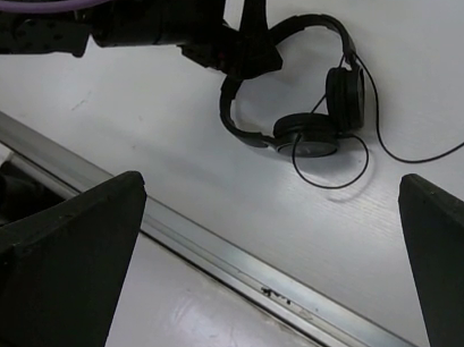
Prompt: Does the TCP fall short of the headphones seen at 294,99 after 60 cm along its heading?
[A] No
[B] Yes
Response: [A]

Prompt: lateral offset of the headphones seen at 294,99 from the gripper fingers?
Response: right by 1.3 cm

